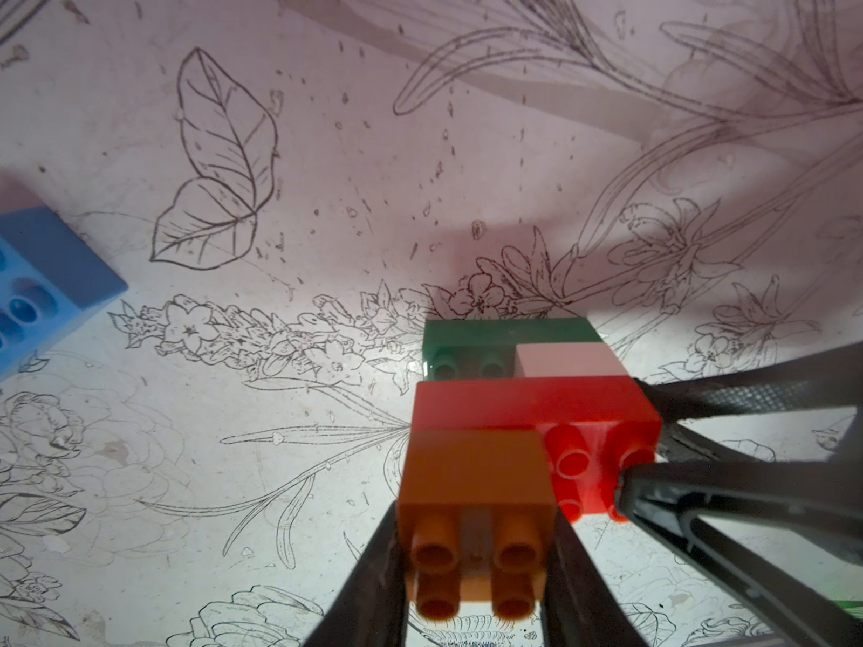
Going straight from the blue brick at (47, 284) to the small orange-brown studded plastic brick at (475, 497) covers 14 centimeters.
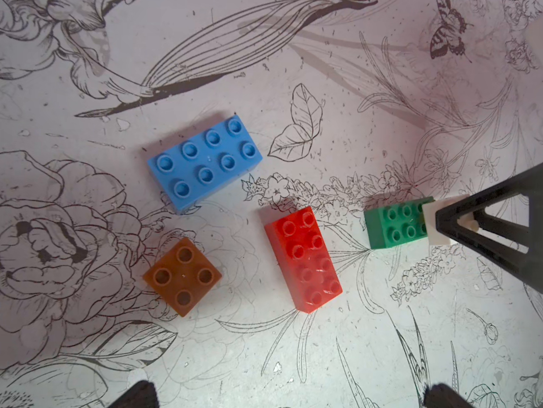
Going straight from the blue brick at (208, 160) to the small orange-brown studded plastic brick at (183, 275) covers 7 centimeters.
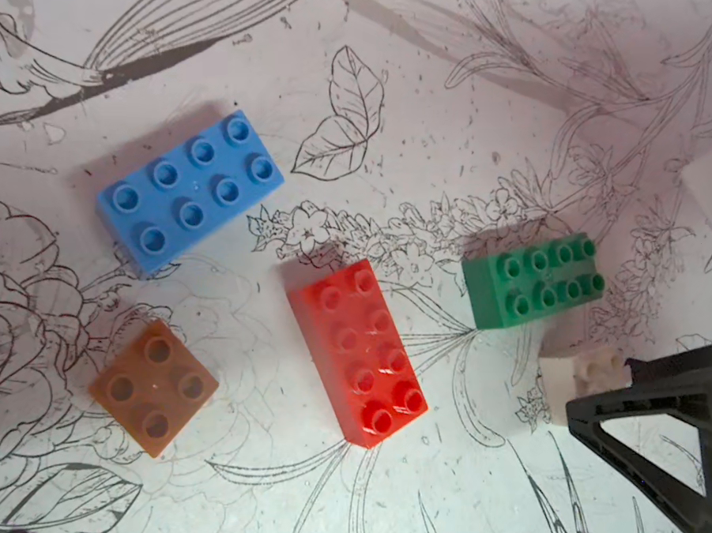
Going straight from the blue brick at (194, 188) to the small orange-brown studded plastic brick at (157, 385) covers 7 centimeters.
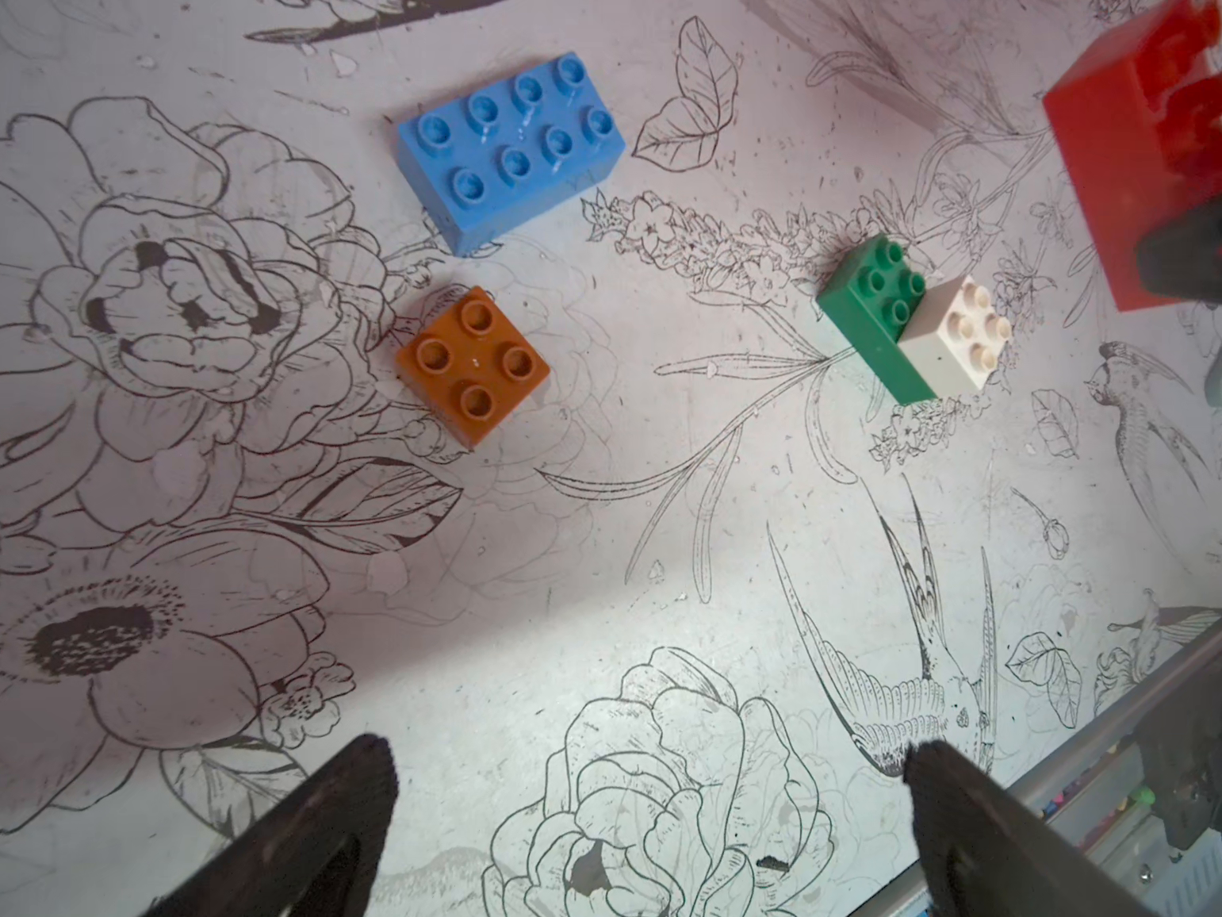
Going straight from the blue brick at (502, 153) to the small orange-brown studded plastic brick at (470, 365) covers 6 centimeters.
